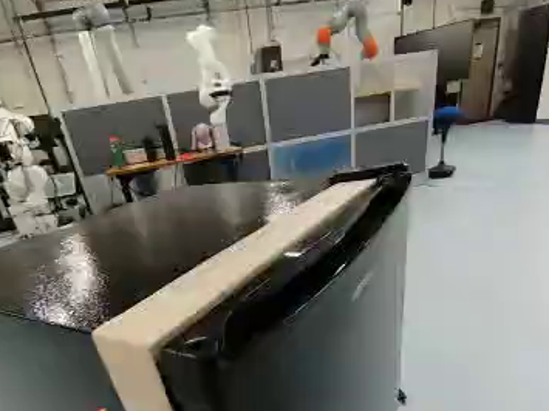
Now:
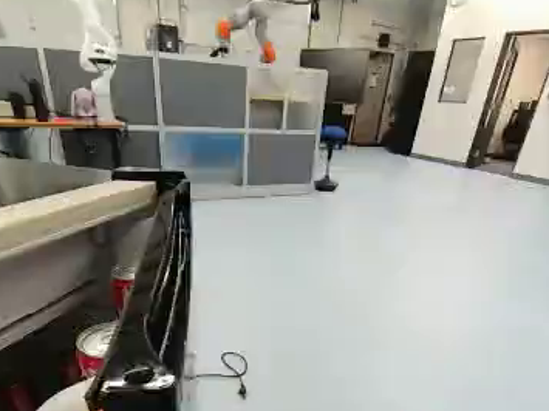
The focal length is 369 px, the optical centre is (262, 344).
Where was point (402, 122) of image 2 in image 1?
[521, 89]
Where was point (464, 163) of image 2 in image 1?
out of view
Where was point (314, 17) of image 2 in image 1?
[406, 2]
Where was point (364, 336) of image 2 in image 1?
[530, 330]
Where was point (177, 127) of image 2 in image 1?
[284, 141]
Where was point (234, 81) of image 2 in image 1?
[338, 84]
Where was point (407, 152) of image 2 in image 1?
[531, 119]
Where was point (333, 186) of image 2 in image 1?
[449, 171]
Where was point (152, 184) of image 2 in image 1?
[372, 182]
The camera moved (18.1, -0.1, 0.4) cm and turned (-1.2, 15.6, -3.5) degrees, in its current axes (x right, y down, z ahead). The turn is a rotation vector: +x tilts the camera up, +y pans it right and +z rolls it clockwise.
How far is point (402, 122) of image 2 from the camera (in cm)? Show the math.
Same point in image 1: (521, 89)
Lens distortion: too large to triangulate
Depth by eye ~ 792.8 cm
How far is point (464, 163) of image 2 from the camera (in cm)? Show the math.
Same point in image 1: out of view, so can't triangulate
Depth by eye ~ 683.2 cm
